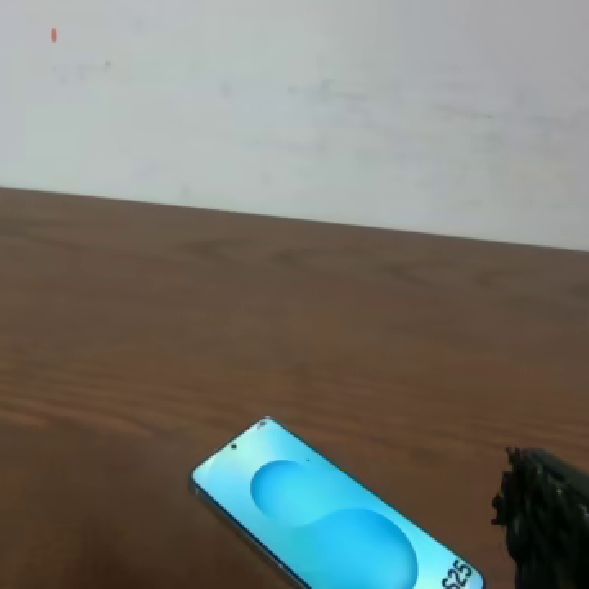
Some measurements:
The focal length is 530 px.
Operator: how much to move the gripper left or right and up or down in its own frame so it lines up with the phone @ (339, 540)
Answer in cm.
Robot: The gripper should go 5.0 centimetres right and 15.2 centimetres down.
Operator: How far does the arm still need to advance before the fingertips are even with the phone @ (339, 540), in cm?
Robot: It's 11.1 centimetres.
